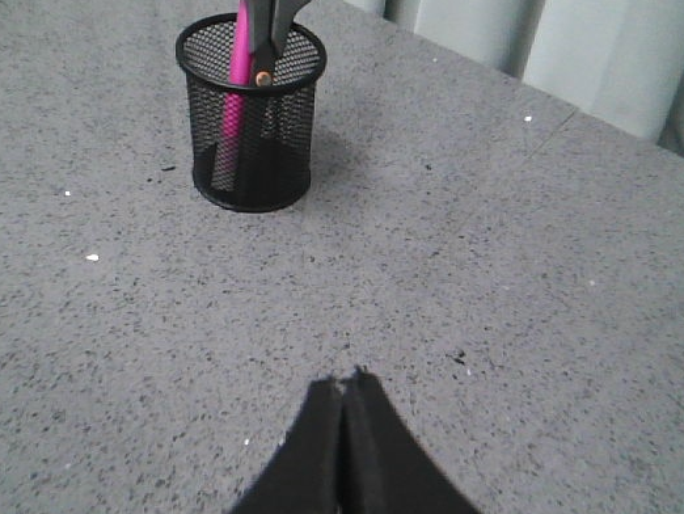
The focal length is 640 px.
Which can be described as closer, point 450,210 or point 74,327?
point 74,327

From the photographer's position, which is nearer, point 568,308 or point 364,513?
point 364,513

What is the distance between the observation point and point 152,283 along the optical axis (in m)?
0.375

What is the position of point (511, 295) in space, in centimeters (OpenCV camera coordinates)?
(10.6, 2.4, 40.1)

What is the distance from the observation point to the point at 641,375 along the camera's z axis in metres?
0.368

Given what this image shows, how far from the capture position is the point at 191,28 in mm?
390

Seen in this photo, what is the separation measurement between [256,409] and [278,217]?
145mm

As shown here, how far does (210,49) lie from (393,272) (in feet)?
0.586

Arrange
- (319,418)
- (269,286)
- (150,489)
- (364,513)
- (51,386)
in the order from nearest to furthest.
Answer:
(364,513) → (319,418) → (150,489) → (51,386) → (269,286)

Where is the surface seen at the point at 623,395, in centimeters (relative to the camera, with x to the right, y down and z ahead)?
(15.6, 7.7, 35.7)

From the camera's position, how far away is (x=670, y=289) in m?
0.420

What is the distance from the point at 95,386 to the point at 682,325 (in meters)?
0.343

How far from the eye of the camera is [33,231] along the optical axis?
39.3 centimetres

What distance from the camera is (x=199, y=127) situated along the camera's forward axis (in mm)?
395

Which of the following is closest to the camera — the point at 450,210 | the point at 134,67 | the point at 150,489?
the point at 150,489

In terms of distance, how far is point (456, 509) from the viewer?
7.2 cm

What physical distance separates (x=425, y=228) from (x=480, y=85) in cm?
20.2

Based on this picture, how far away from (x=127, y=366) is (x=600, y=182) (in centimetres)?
36.6

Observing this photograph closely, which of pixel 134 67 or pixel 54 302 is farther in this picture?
pixel 134 67

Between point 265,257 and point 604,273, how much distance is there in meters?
0.223

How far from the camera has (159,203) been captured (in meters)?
0.423

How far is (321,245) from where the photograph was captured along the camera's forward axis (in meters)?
0.413

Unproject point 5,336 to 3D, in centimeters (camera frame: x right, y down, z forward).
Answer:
(-17.5, 4.1, 33.9)
